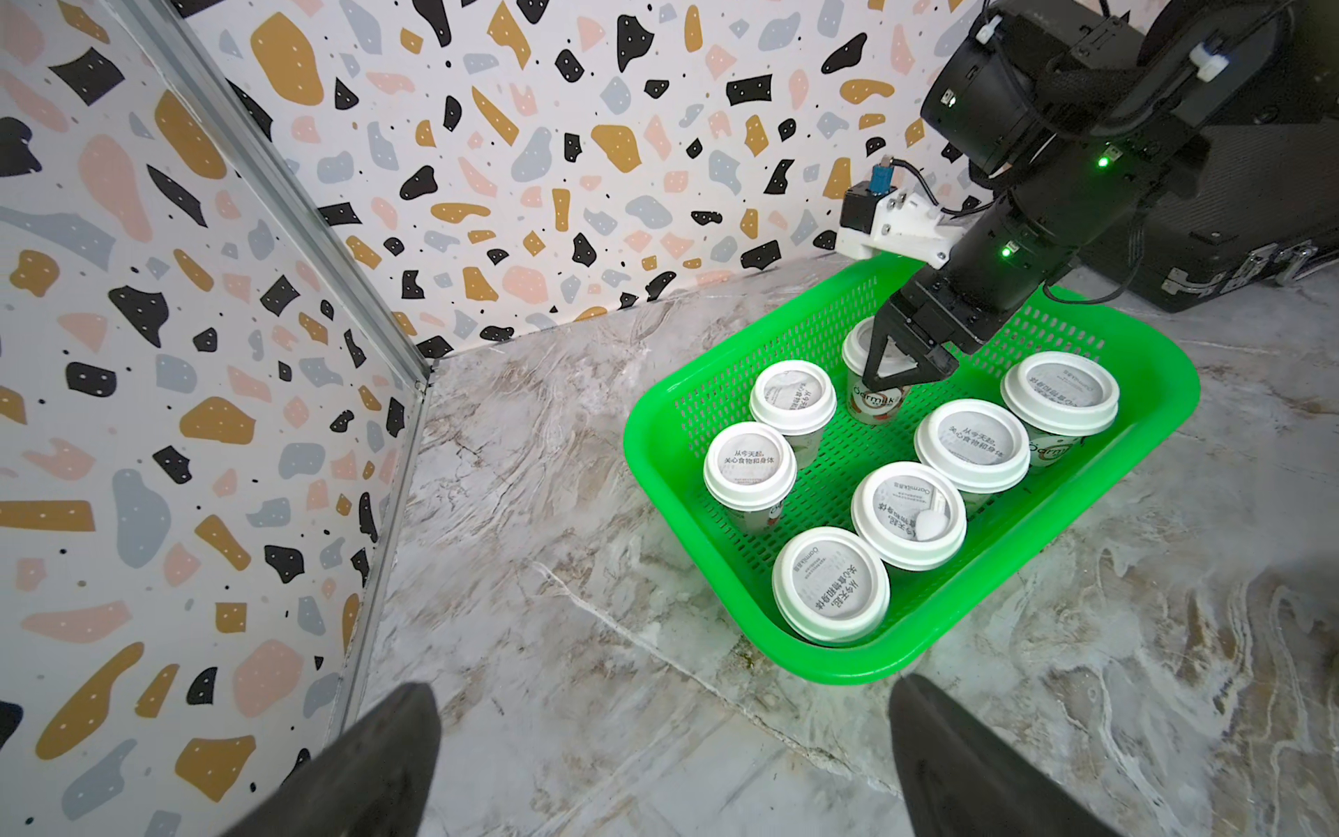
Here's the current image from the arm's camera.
Check whether the yogurt cup near column 792, row 402 measures more than 0.2 metres from side to side.
No.

